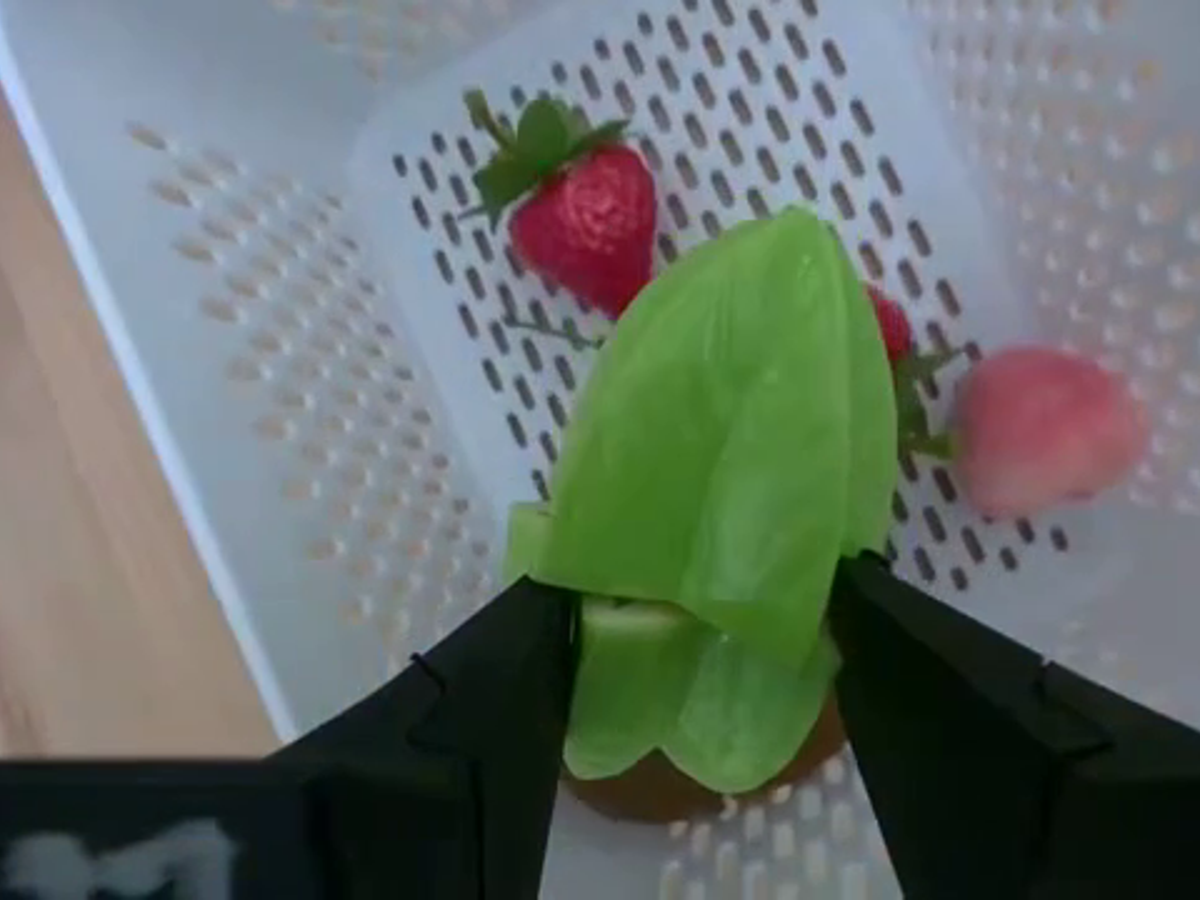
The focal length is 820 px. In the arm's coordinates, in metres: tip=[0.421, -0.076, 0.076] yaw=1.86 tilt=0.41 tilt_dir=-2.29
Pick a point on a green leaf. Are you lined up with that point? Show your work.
Green leaf: pixel (723, 501)
Where the gripper would land: (698, 592)
Offset right in the image ≈ 0.005 m
Offset up in the image ≈ 0.014 m
Image right, in the arm's axes = (cos(yaw), sin(yaw)) = (cos(1.86), sin(1.86)) = (-0.285, 0.958)
Image up, in the arm's axes = (-sin(yaw), cos(yaw)) = (-0.958, -0.285)
Move = offset right · image right + offset up · image up = 0.005 · (-0.285, 0.958) + 0.014 · (-0.958, -0.285) = (-0.015, 0.001) m
New position = tip + move = (0.421, -0.076) + (-0.015, 0.001) = (0.406, -0.075) m
Distance to move = √((-0.015)² + 0.001²) = 0.015 m
Lined up (within 0.02 m)? 0.015 < 0.02, so yes
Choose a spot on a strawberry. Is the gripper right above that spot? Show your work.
Strawberry: pixel (583, 213)
Where the gripper would land: (698, 592)
Offset right in the image ≈ -0.029 m
Offset up in the image ≈ 0.065 m
Image right, in the arm's axes = (cos(yaw), sin(yaw)) = (cos(1.86), sin(1.86)) = (-0.285, 0.958)
Image up, in the arm's axes = (-sin(yaw), cos(yaw)) = (-0.958, -0.285)
Move = offset right · image right + offset up · image up = -0.029 · (-0.285, 0.958) + 0.065 · (-0.958, -0.285) = (-0.054, -0.046) m
New position = tip + move = (0.421, -0.076) + (-0.054, -0.046) = (0.367, -0.122) m
Distance to move = √((-0.054)² + (-0.046)²) = 0.071 m
Lined up (within 0.02 m)? 0.071 ≥ 0.02, so no
